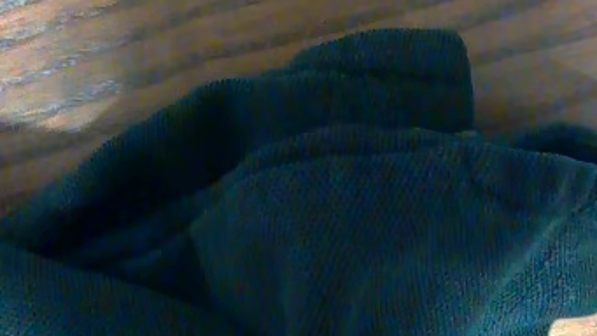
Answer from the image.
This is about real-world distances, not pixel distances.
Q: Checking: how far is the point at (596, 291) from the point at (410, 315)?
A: 4.0 centimetres
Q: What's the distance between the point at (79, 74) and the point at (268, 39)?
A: 3.6 centimetres
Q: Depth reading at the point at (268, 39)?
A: 10.7 centimetres
